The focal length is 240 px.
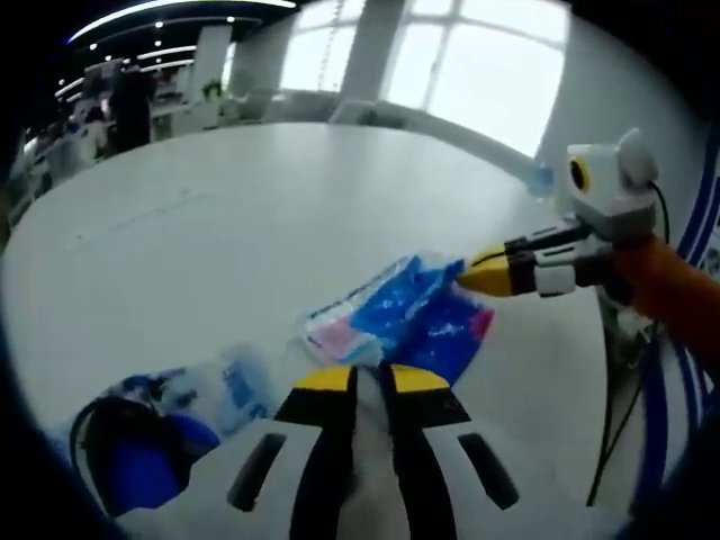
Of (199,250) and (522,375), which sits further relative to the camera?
(199,250)

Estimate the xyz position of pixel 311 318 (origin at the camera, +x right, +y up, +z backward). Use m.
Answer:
(-0.043, -0.040, -0.171)

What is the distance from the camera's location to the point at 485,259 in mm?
190

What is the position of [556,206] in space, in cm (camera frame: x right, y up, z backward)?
(98.5, 30.6, -94.9)

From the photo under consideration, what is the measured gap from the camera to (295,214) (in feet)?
0.916

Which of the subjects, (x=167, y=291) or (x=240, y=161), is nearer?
(x=167, y=291)

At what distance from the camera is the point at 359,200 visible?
13.73 inches

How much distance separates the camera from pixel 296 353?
14.6cm

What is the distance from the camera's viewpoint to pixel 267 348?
0.143 metres

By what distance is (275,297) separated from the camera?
178mm

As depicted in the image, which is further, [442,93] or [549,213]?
[442,93]

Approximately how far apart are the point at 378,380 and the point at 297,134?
2.578 ft

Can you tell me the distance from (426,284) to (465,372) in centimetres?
7.8

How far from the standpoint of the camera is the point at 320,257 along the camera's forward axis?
0.228 m

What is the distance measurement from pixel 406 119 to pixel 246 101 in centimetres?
183.3

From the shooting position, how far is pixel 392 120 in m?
2.219

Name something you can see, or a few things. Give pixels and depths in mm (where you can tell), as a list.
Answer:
- white round table (260,215): 261 mm
- clear bag (207,388)
